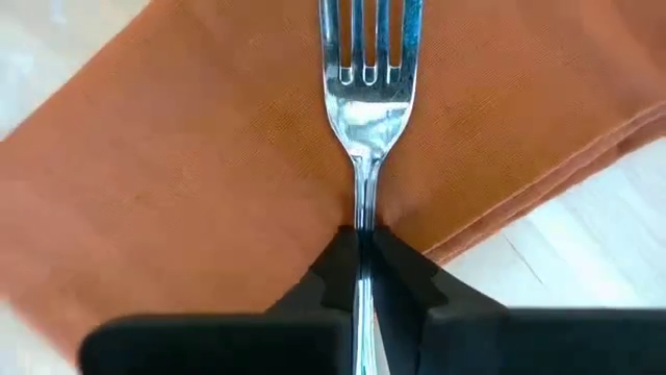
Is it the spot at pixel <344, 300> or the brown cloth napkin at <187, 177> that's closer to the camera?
The spot at pixel <344, 300>

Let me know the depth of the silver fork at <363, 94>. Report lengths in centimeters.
10.3 cm

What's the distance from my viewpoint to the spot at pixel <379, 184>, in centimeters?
10.9 cm

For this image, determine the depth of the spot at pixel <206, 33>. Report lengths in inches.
4.1 in

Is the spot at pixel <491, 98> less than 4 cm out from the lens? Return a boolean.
False

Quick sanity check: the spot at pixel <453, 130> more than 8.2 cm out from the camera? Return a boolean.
True

